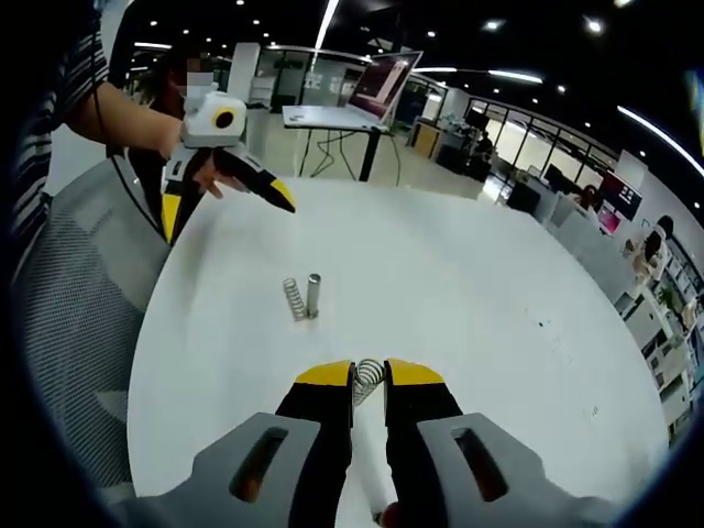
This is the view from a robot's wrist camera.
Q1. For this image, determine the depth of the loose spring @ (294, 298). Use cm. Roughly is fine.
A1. 26 centimeters

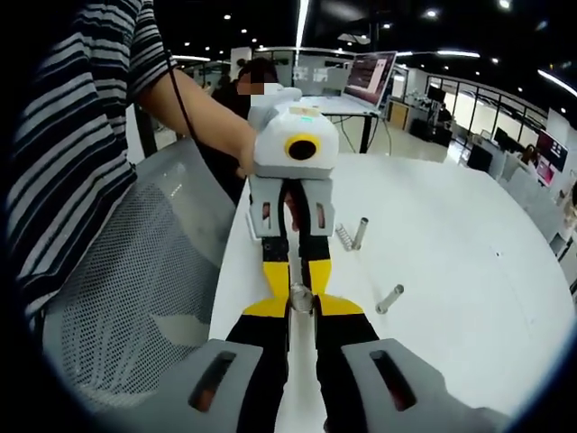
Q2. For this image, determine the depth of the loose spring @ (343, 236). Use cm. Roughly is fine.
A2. 32 centimeters

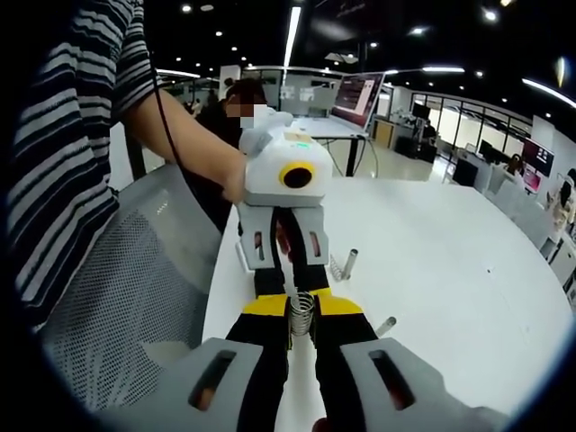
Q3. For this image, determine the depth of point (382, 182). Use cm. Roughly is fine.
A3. 64 centimeters

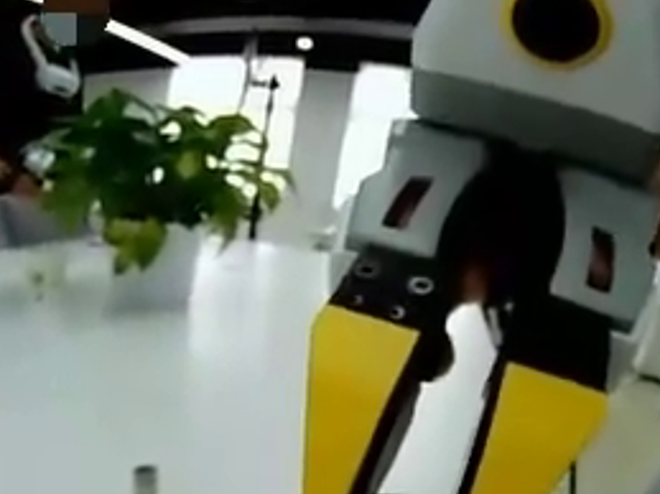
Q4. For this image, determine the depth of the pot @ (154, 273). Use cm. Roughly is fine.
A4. 76 centimeters

